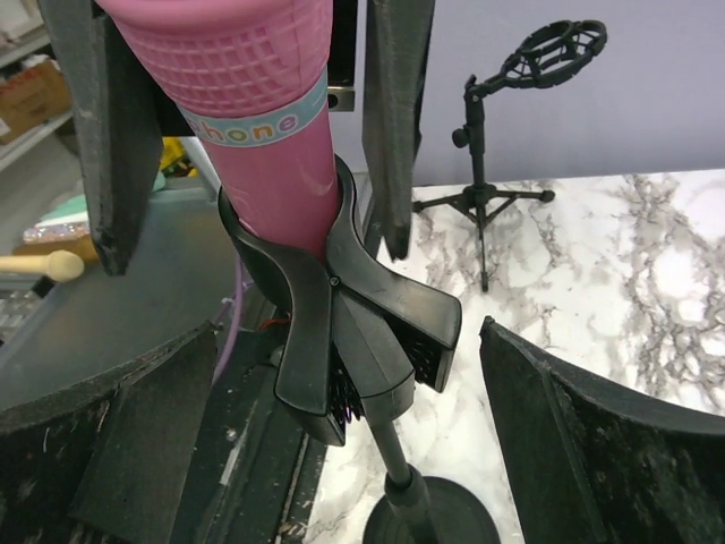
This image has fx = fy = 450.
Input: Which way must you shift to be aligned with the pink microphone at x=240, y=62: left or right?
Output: left
